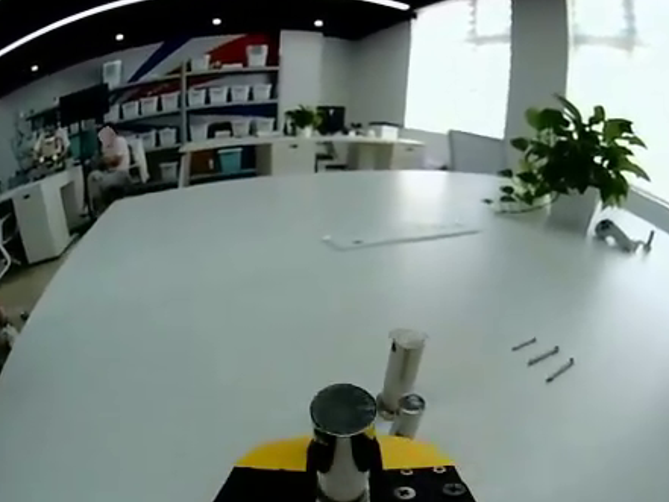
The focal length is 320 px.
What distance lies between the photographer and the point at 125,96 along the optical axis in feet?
12.54

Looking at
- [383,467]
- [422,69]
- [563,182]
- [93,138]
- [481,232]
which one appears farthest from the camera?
[422,69]

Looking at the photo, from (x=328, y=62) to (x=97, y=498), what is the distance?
585.6 cm

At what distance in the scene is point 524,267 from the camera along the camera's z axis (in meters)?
0.44

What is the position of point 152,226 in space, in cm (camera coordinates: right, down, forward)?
(-35.2, -5.8, 55.5)

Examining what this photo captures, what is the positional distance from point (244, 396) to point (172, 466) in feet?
0.25

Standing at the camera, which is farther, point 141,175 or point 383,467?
point 141,175

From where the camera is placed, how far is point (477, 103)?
2.95 m

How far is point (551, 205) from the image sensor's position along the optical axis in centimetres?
76.6

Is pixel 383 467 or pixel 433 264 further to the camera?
pixel 433 264

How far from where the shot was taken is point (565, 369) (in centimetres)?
23.3

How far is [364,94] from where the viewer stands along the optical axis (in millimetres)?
4874

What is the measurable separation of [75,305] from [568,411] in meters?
0.53

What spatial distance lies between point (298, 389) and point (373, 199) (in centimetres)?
56.3

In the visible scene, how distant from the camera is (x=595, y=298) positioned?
1.186 ft

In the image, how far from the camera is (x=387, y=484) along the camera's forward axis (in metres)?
0.07

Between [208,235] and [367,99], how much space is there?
5.00 m

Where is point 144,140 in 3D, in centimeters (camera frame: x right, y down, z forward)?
(-282.7, -177.5, 406.1)

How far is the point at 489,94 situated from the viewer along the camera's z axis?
2770 mm

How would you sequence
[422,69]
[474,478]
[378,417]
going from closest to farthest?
[474,478] → [378,417] → [422,69]

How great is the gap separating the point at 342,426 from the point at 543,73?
309.0cm

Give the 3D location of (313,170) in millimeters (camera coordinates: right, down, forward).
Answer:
(-191, -736, 2870)

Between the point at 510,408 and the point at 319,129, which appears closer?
the point at 510,408
